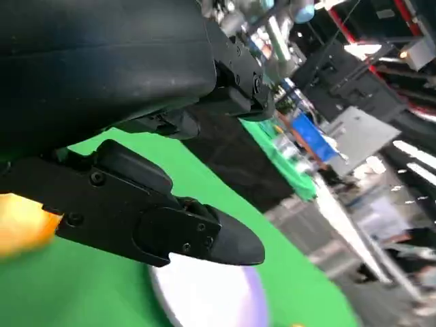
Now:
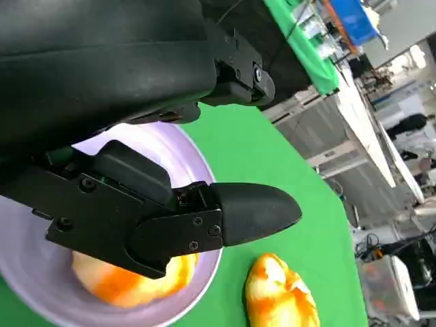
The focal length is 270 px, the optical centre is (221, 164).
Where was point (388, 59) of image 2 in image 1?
[350, 169]
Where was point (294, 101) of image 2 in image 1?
[282, 207]
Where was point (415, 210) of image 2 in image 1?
[417, 311]
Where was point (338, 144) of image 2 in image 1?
[325, 243]
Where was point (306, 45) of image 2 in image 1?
[286, 164]
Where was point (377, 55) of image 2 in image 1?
[340, 167]
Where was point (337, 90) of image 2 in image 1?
[315, 196]
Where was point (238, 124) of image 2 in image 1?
[251, 226]
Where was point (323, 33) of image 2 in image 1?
[298, 154]
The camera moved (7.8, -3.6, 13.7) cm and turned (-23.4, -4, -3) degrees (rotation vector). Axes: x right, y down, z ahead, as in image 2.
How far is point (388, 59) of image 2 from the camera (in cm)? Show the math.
Match in image 1: (350, 169)
Lens distortion: small
Corrected for the turn = (350, 169) rotated by (23.4, 4, 3) degrees = (388, 59)
Shift in x = 388 - 388 = 0 px, too small to triangulate
Depth ≈ 109.9 cm
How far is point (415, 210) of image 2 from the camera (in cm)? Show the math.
Match in image 1: (417, 311)
Lens distortion: small
Corrected for the turn = (417, 311) rotated by (23.4, 4, 3) degrees = (414, 201)
Shift in y = 201 - 210 = -9 px, too small to triangulate
Depth ≈ 225.1 cm
